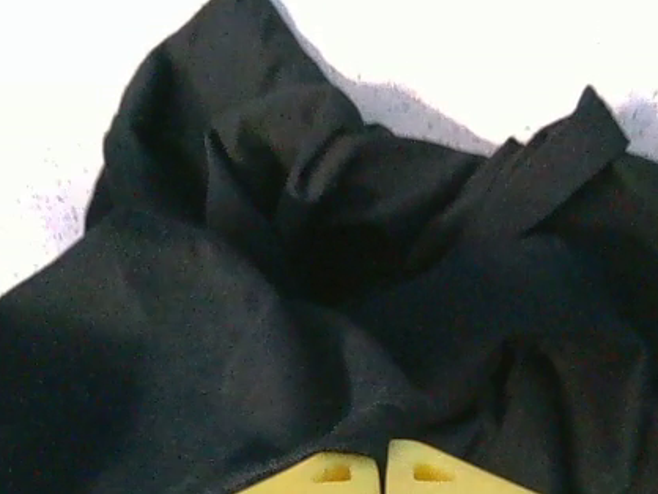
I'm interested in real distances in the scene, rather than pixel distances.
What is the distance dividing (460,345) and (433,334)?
11 mm

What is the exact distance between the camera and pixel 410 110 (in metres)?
0.308

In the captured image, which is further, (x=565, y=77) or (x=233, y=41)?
(x=233, y=41)

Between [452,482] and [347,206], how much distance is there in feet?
0.596

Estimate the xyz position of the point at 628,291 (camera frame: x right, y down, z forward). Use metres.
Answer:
(0.102, 0.015, 0.202)

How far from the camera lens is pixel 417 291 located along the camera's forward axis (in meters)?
0.223

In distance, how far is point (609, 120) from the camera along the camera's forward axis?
0.225m

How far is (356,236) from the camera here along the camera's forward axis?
251 mm

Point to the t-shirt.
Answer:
(342, 257)

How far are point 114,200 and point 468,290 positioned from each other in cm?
21.6

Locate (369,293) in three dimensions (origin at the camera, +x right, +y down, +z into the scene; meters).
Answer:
(0.017, 0.019, 0.258)

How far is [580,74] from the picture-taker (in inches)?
10.72

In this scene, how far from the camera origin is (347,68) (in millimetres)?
333

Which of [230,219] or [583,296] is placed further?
[230,219]

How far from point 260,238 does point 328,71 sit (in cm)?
12.7

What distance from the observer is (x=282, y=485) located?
77mm

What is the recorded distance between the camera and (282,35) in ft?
1.129

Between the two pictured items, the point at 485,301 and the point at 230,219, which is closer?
the point at 485,301
